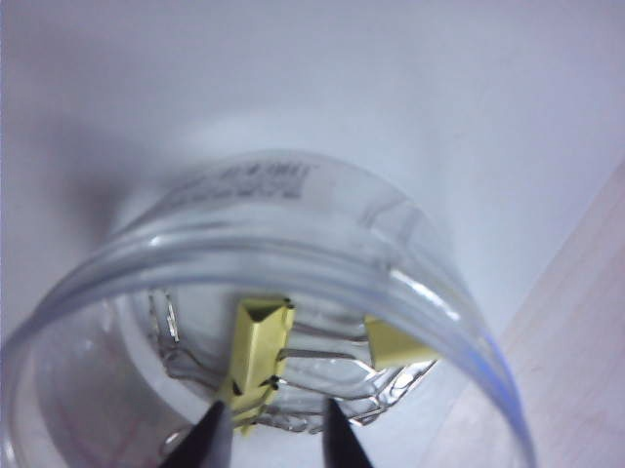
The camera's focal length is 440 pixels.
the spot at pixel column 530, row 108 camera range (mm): 111
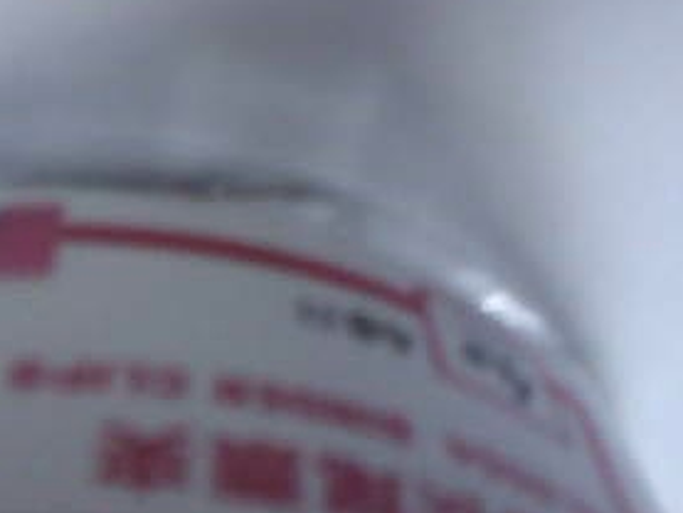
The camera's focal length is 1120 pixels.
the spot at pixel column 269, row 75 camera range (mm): 77
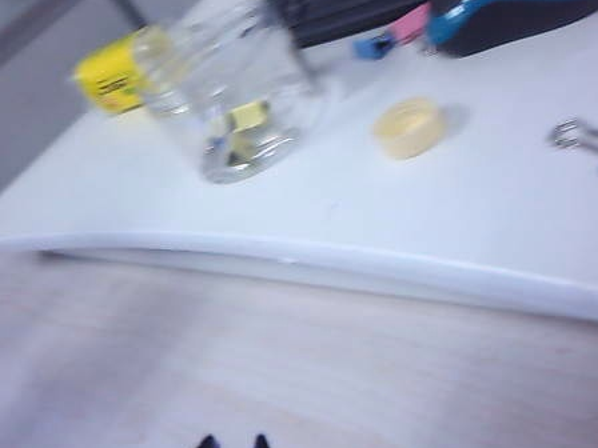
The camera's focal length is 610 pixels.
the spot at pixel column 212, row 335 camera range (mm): 373
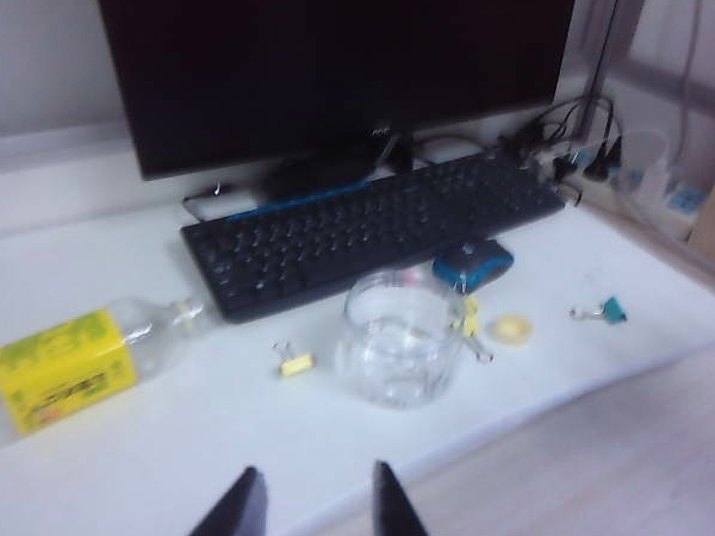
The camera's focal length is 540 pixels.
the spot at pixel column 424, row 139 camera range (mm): 810
